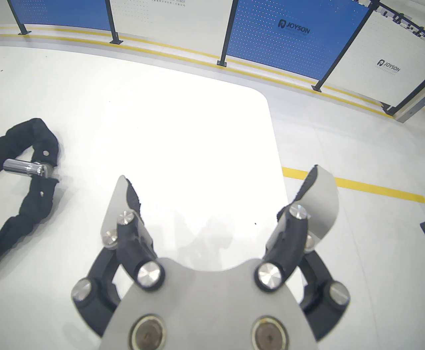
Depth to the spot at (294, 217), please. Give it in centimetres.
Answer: Around 7.7 centimetres
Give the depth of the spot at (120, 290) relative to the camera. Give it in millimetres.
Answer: Around 152 millimetres
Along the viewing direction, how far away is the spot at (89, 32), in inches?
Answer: Around 83.6 inches
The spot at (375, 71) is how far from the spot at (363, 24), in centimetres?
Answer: Around 67.7 centimetres
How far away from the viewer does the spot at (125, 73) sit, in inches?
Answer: Around 14.2 inches
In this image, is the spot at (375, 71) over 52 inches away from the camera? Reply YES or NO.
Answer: YES
